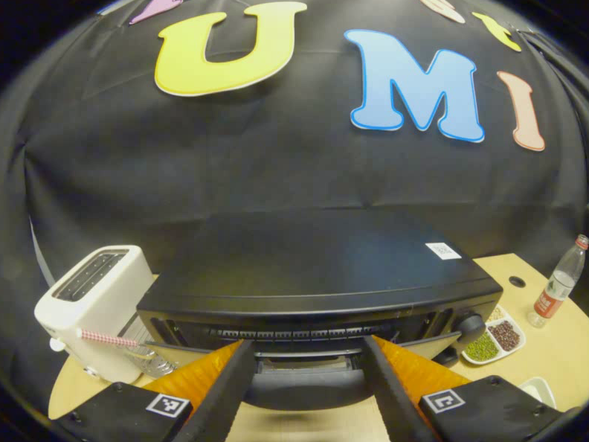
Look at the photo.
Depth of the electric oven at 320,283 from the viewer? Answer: 19.1 cm
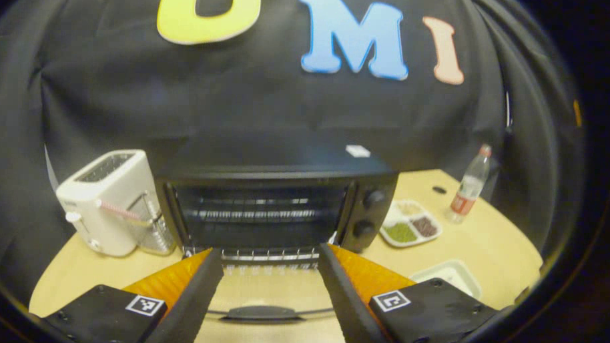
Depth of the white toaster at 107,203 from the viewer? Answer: 23.7 cm
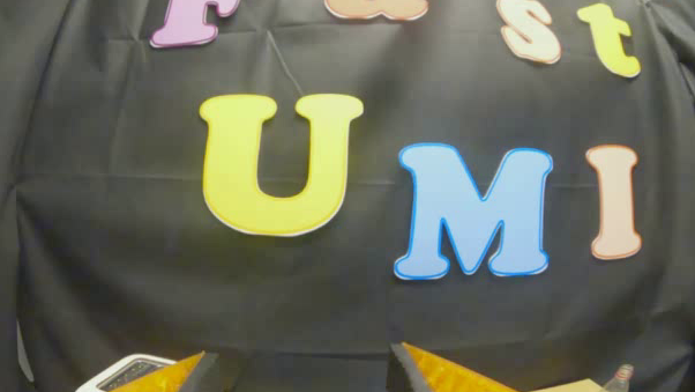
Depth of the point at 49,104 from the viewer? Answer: 70.5 cm
